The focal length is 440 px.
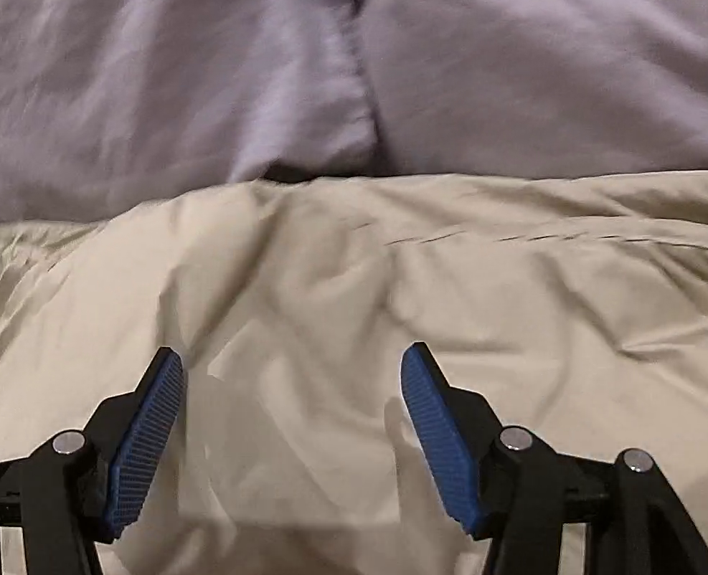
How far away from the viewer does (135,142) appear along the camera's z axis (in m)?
0.227

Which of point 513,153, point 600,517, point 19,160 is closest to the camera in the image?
point 600,517

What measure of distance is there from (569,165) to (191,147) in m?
0.207

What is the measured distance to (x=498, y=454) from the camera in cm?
7.7

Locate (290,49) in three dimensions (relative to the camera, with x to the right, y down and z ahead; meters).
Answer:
(-0.031, -0.127, 0.209)

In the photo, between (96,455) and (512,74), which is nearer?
(96,455)

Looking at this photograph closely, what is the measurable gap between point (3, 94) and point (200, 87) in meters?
0.148

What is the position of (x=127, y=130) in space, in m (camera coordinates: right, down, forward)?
(-0.132, -0.091, 0.223)

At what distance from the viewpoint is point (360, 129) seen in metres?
0.230

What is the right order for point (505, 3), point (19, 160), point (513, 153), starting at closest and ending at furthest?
point (505, 3) → point (513, 153) → point (19, 160)

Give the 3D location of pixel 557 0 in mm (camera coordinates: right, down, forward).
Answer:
(94, -119, 147)

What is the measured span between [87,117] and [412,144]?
196 mm

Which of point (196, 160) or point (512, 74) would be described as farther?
point (196, 160)

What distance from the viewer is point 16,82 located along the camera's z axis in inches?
7.84

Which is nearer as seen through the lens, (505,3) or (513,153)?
(505,3)

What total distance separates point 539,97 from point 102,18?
0.776 feet

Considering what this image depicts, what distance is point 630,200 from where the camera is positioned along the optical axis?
17.0 centimetres

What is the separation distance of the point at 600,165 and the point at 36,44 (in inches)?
12.90

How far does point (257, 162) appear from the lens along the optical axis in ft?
0.757

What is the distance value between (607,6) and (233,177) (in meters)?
0.221

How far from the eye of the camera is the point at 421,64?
0.188 m

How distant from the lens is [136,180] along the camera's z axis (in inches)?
9.55

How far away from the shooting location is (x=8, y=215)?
25.6 cm
